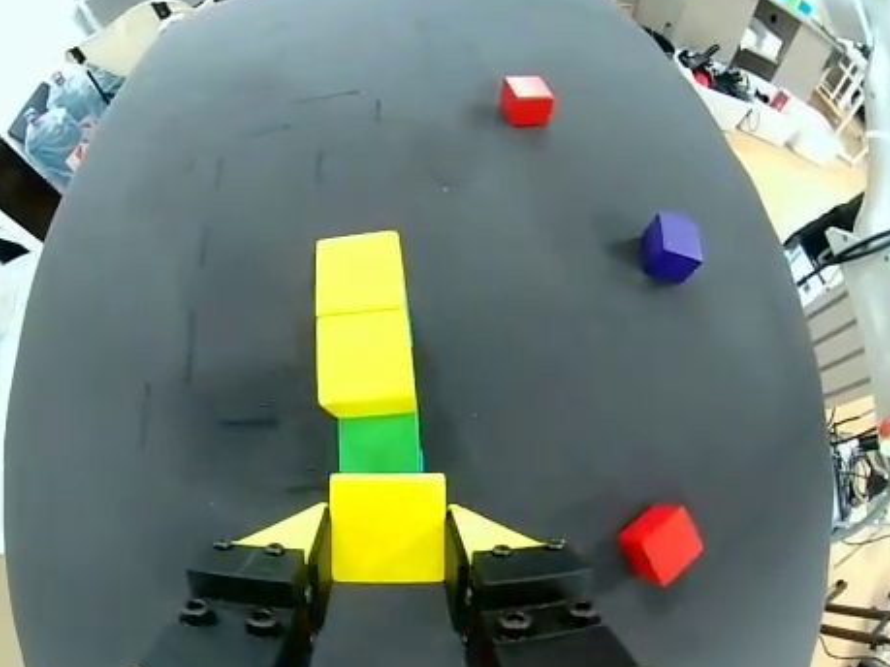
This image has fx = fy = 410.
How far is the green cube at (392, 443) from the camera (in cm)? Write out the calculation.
Real size ≈ 3.0 cm
Endpoints: (341, 446), (420, 442)
Apparent size = √((420 - 341)² + (446 - 442)²) = 79 px
Depth = focal length × real size / apparent size = 410 × 3.0 / 79 = 15.6 cm
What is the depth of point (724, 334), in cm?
20.3
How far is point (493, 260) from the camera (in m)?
0.234
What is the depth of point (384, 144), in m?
0.272
